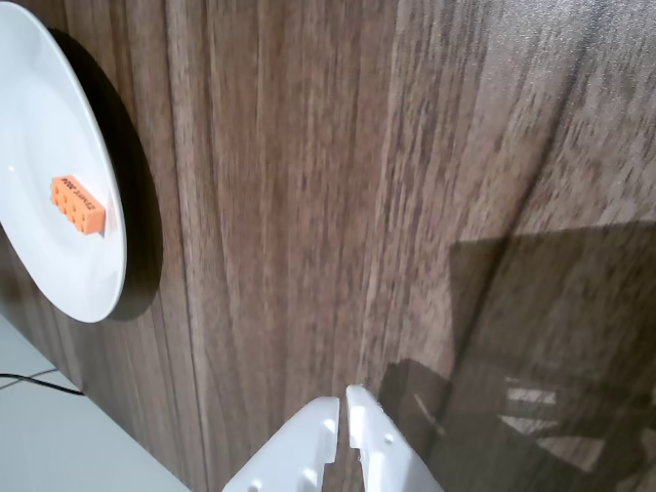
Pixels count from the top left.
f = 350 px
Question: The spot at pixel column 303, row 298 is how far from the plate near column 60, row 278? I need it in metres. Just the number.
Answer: 0.22

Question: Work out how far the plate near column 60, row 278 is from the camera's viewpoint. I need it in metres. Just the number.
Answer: 0.27

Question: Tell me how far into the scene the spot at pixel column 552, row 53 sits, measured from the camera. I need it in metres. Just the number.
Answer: 0.08

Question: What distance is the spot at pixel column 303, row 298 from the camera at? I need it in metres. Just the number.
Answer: 0.15

